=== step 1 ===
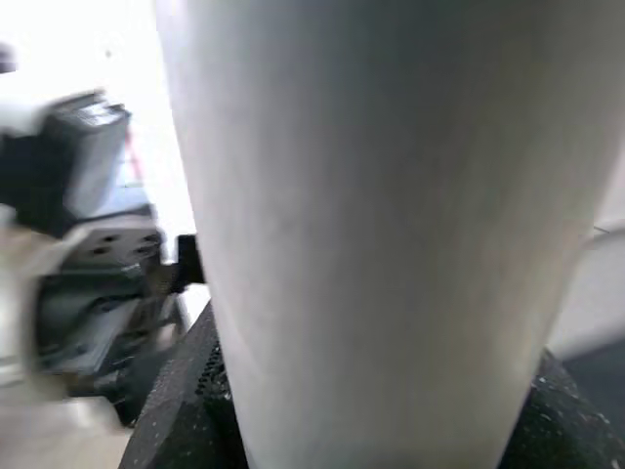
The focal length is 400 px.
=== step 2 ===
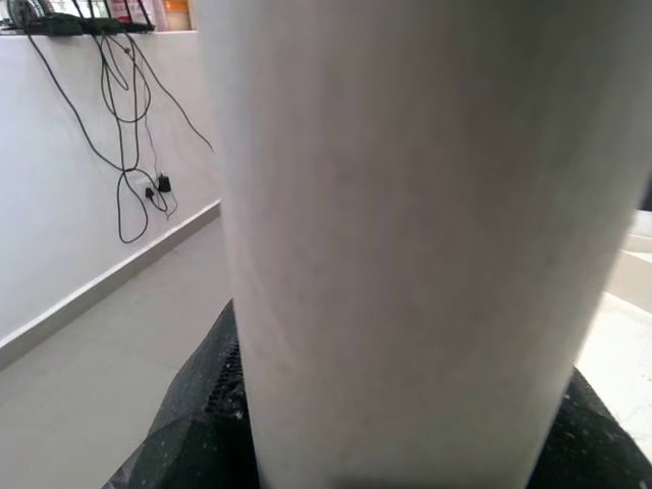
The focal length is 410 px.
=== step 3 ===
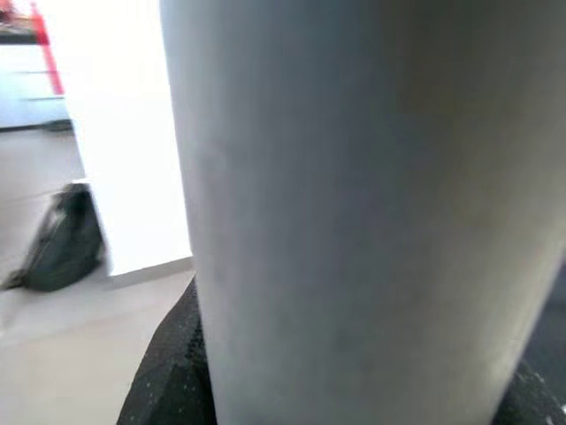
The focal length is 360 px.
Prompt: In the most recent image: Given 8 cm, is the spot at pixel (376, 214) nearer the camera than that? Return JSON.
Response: {"answer": true}

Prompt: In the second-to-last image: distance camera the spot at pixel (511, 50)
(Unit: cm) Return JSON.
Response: {"answer_cm": 4}

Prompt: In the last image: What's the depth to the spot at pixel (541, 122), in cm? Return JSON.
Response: {"answer_cm": 4}

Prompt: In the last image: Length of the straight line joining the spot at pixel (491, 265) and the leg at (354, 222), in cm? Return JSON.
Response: {"answer_cm": 2}

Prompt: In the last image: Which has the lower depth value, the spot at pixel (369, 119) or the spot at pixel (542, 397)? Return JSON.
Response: {"answer": "spot at pixel (369, 119)"}

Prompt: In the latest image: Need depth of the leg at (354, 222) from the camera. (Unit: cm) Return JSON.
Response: {"answer_cm": 4}

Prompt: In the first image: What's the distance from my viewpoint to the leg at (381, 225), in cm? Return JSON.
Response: {"answer_cm": 4}

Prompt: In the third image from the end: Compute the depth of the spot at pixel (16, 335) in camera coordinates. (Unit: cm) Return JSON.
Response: {"answer_cm": 12}

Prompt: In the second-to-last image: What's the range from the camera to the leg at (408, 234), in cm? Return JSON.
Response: {"answer_cm": 5}

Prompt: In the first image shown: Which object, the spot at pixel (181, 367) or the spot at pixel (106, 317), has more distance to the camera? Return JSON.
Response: {"answer": "spot at pixel (106, 317)"}

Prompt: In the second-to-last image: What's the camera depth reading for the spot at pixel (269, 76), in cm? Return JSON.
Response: {"answer_cm": 4}

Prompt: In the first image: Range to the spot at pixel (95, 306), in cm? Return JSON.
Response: {"answer_cm": 12}

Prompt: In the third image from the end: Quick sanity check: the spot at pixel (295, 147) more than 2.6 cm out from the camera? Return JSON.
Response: {"answer": true}

